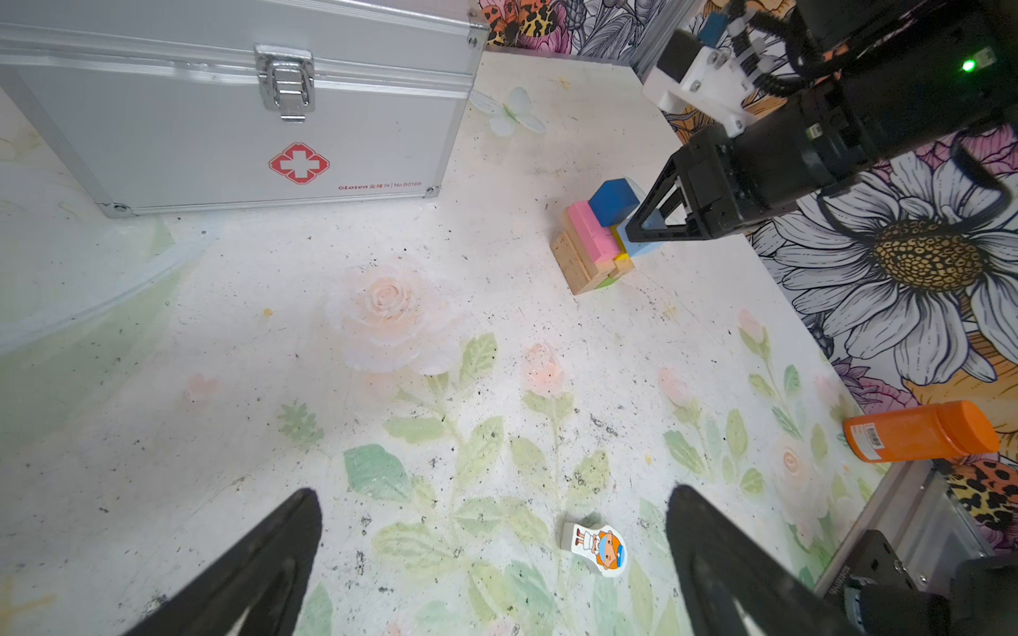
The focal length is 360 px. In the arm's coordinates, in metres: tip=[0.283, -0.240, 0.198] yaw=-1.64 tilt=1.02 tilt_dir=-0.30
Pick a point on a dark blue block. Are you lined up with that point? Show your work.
Dark blue block: pixel (613, 197)
Spot straight below the gripper: (398, 519)
Gap right in the image: about 0.157 m
Gap up in the image: about 0.247 m
Image right, in the arm's axes = (cos(yaw), sin(yaw)) = (cos(-1.64), sin(-1.64)) = (-0.069, -0.998)
Image up, in the arm's axes = (-sin(yaw), cos(yaw)) = (0.998, -0.069)
Move = gap right * image right + gap up * image up = 0.157 * (-0.069, -0.998) + 0.247 * (0.998, -0.069) = (0.236, -0.174) m
Target = tip + move = (0.283, -0.240) + (0.236, -0.174) = (0.519, -0.414) m
Length of the move = sqrt(0.236^2 + (-0.174)^2) = 0.293 m
Lined up (within 0.02 m)? 0.293 >= 0.02, so no
